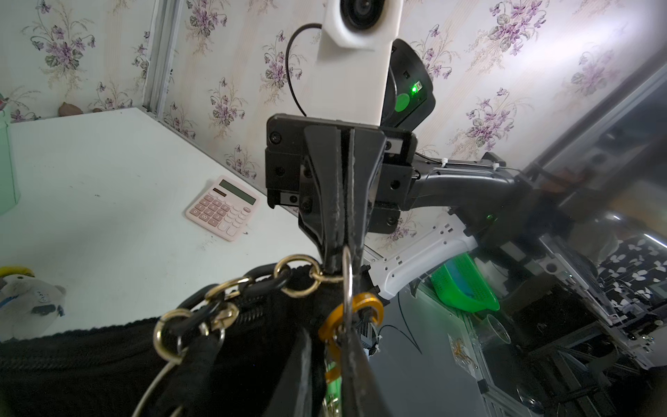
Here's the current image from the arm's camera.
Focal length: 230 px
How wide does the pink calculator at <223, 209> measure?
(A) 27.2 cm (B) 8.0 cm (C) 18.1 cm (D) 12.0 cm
(D) 12.0 cm
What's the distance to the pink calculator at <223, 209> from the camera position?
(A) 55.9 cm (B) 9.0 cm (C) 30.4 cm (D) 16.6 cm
(A) 55.9 cm
